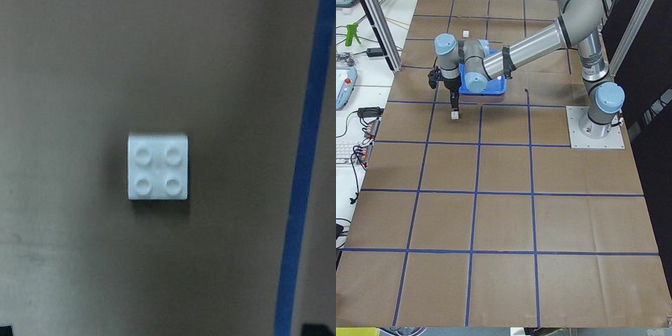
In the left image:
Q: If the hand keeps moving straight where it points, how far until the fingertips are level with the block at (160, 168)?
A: 10.2 centimeters
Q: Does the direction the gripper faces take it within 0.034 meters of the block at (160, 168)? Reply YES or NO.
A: NO
